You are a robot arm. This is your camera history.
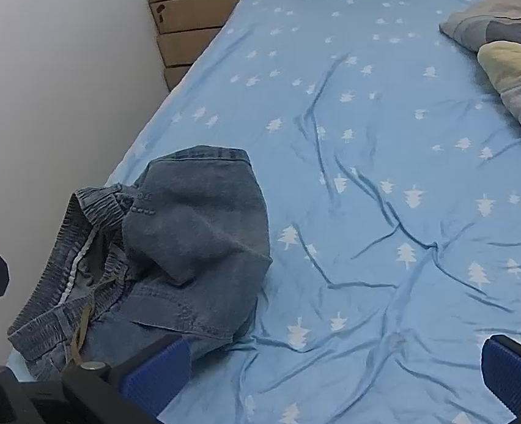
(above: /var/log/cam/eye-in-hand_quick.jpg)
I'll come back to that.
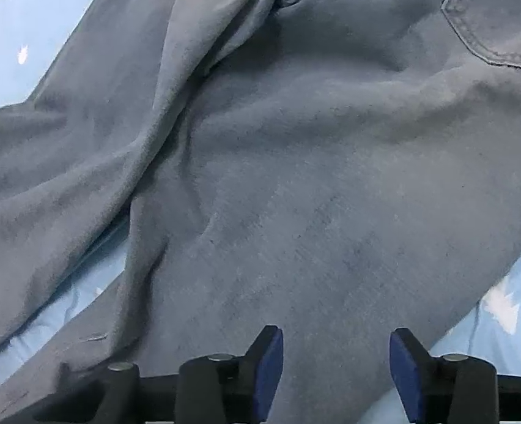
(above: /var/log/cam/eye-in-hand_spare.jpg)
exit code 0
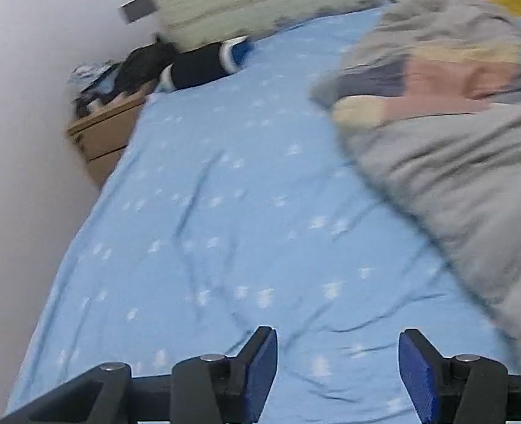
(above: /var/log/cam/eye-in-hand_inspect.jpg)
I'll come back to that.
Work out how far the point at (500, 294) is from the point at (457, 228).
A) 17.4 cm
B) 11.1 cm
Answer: B) 11.1 cm
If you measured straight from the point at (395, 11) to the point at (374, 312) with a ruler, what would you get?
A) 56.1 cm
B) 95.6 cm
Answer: B) 95.6 cm
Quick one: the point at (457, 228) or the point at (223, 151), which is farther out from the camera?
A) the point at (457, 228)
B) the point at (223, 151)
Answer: B) the point at (223, 151)
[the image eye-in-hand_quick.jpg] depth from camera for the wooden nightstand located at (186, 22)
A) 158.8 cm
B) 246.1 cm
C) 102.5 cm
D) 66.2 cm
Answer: A) 158.8 cm
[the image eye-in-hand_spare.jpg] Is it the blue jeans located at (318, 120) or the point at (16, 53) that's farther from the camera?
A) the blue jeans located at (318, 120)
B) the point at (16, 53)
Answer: B) the point at (16, 53)
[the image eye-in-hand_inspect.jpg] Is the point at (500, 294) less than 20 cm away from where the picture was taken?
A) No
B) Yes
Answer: A) No
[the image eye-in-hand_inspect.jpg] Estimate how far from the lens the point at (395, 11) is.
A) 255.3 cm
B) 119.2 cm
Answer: B) 119.2 cm
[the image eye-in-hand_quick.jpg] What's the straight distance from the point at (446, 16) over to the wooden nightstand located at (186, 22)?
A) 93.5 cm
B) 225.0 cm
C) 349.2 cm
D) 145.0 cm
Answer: A) 93.5 cm
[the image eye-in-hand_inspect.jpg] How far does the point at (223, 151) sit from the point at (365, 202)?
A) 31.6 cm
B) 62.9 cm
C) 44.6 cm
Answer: C) 44.6 cm
